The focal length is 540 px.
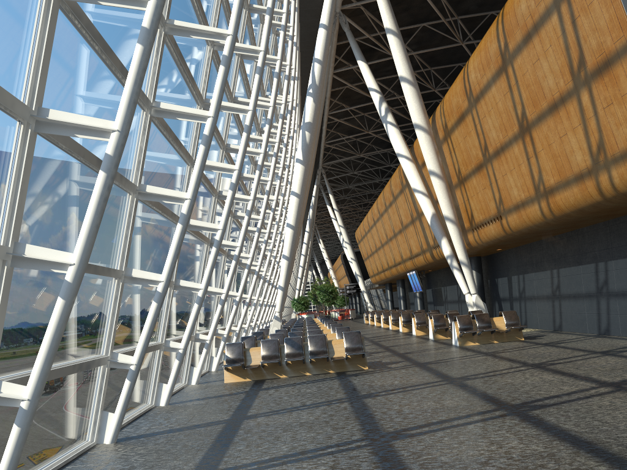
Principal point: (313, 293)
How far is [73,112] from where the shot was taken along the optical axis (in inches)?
203

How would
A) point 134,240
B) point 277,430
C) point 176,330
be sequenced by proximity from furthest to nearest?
point 176,330 > point 134,240 > point 277,430

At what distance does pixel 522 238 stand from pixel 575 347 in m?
5.52

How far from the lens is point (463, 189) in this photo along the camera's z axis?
60.9 ft

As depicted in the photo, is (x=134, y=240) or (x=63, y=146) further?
(x=134, y=240)

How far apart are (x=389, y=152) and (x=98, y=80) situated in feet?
180

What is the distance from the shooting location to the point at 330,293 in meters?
52.3

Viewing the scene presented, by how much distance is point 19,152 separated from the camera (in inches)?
171

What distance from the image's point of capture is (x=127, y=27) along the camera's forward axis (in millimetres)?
6112

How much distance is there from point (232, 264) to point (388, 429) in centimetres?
707

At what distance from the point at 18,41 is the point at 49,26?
0.38 meters

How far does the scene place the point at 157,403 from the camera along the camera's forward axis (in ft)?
31.8

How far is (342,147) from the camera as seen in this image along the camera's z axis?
50.7 meters

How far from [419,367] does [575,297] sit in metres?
7.27

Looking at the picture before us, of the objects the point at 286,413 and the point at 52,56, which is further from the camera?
the point at 286,413

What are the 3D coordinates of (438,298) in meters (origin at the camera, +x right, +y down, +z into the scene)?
(7.52, 0.29, 32.58)

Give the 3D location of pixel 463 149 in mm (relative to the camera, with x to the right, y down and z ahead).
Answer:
(4813, -4630, 17353)

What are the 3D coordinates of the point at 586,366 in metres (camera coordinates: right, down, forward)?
(4.86, 1.29, 9.61)

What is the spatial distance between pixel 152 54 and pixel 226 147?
543 cm

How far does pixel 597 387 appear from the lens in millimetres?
7628

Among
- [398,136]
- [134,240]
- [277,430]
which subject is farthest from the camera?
[398,136]

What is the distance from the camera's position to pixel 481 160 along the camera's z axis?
1626cm

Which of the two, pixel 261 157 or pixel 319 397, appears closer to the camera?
pixel 319 397
